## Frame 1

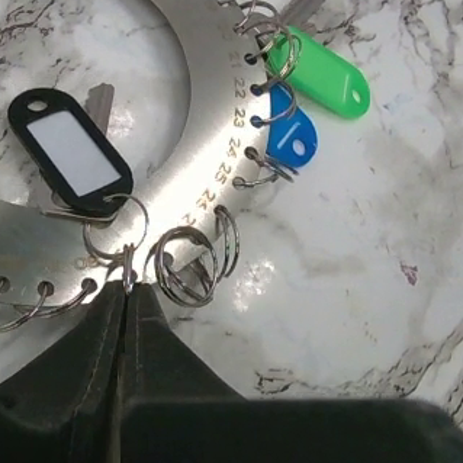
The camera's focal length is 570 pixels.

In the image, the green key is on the right.
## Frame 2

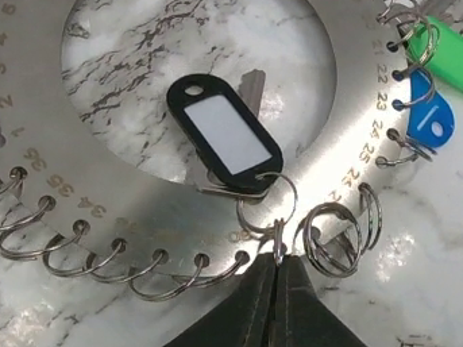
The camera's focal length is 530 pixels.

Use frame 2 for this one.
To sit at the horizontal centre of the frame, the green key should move left.
